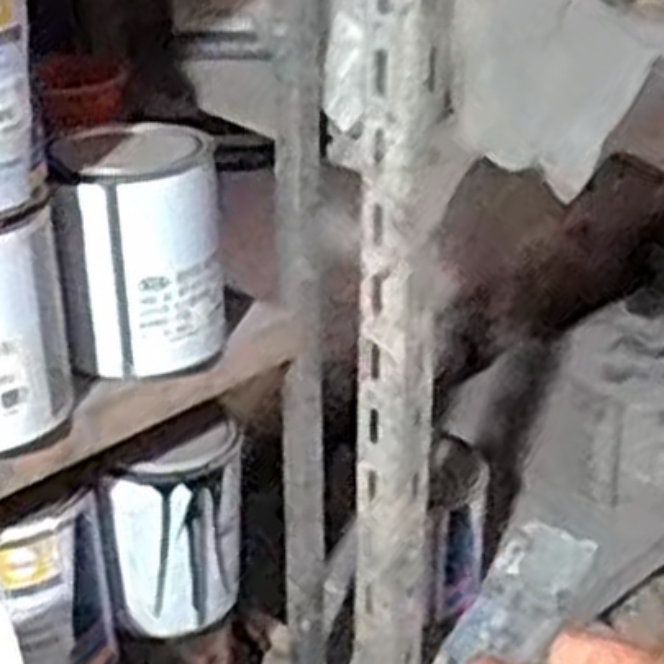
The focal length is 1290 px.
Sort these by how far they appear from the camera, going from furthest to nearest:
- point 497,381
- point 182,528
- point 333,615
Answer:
point 497,381, point 333,615, point 182,528

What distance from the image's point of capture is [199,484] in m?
0.84

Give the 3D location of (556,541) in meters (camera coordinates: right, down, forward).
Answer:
(0.085, 0.079, 0.500)

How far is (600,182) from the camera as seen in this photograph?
1547mm

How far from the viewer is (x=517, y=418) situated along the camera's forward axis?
4.714 feet

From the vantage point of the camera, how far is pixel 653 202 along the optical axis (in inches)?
57.96

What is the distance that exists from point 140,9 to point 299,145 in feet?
0.88

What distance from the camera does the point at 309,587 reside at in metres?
0.97

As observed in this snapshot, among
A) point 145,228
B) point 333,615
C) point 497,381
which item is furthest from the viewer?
point 497,381

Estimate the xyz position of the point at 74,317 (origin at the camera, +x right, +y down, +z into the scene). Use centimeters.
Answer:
(-15.1, -0.8, 74.8)

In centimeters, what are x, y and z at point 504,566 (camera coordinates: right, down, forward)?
(6.5, 8.8, 50.0)

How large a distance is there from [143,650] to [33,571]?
0.17m

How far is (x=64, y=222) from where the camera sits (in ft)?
2.34

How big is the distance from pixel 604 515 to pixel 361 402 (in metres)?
0.49

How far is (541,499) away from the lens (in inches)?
51.45

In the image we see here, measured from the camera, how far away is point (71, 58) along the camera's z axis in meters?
1.02

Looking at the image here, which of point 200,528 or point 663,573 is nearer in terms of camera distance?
point 200,528

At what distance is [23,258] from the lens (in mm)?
677

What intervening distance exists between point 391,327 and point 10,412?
0.27 m

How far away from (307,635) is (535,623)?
1.752 ft

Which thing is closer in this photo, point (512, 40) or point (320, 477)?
point (512, 40)

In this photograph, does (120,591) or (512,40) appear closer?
(512,40)

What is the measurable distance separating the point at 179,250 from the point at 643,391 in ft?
2.04
